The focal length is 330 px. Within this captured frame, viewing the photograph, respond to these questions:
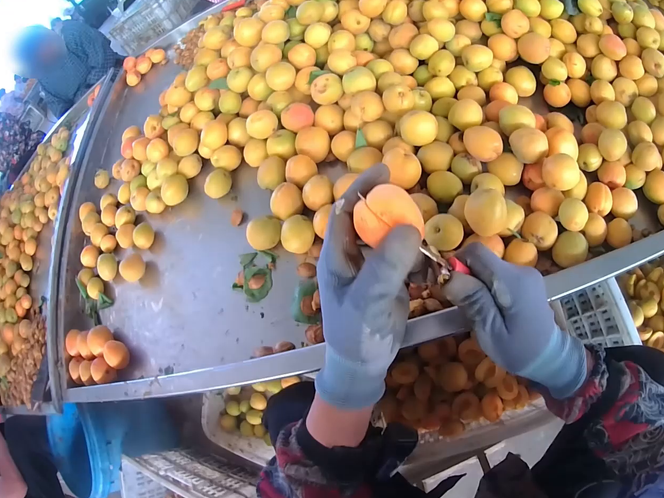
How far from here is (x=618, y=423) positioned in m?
0.167

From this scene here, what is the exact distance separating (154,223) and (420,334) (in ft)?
1.658

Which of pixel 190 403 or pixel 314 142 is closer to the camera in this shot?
pixel 314 142

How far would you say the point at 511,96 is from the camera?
389mm

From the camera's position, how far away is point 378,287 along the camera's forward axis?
18.8 cm

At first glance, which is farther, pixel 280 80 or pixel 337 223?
pixel 280 80

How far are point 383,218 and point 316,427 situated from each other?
0.553 ft

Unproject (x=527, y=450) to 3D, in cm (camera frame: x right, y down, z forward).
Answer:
(43.8, 47.8, 55.3)

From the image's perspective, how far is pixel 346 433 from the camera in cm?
22.9

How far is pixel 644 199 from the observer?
1.009 feet

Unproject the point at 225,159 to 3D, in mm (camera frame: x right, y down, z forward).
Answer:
(-176, -144, 498)

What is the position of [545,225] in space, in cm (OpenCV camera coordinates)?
(23.8, -3.0, 31.0)

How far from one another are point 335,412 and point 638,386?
26.9 cm

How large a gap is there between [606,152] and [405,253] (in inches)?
14.52

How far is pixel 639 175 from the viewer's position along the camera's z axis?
0.298 metres

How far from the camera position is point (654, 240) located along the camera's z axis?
0.779 feet

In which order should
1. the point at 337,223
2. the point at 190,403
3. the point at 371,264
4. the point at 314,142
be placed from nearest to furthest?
1. the point at 371,264
2. the point at 337,223
3. the point at 314,142
4. the point at 190,403

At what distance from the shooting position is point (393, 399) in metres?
0.553

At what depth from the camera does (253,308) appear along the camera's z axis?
0.421 meters

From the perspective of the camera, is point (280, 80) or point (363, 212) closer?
point (363, 212)

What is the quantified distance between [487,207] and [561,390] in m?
0.191

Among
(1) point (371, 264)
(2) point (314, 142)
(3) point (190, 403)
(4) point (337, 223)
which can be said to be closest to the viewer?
(1) point (371, 264)

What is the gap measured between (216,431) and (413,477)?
0.517 meters
